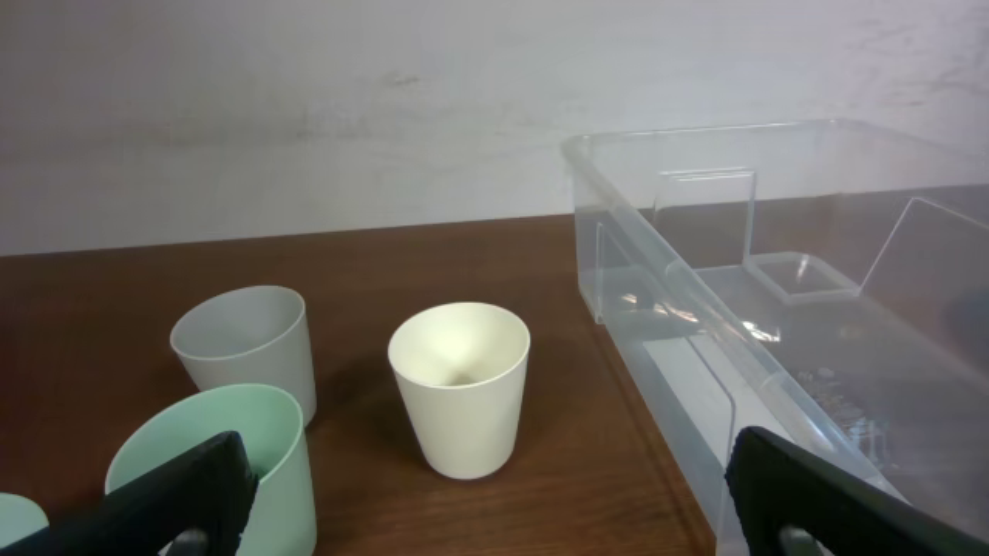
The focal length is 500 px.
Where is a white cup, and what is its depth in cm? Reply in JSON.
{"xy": [458, 346], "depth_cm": 31.5}
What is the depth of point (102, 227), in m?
0.591
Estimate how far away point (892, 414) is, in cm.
32.0
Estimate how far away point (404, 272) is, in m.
0.521
